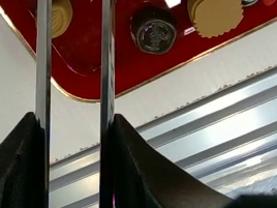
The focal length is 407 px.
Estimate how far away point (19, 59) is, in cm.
26.6
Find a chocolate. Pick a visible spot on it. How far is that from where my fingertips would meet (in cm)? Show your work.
Where the fingertips would meet: pixel (73, 124), depth ≈ 14.9 cm
Chocolate: pixel (213, 10), depth ≈ 22.7 cm
Ahead = object depth − fingertip depth = 22.7 − 14.9 = 7.8 cm
Right of the fingertips ≈ 7.7 cm
Down from the fingertips ≈ -5.4 cm
Straight-line distance = √(ahead² + right² + down²) = √(7.8² + 7.7² + (-5.4)²) = 12.2 cm
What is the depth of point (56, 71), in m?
0.256
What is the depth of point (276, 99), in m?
0.280
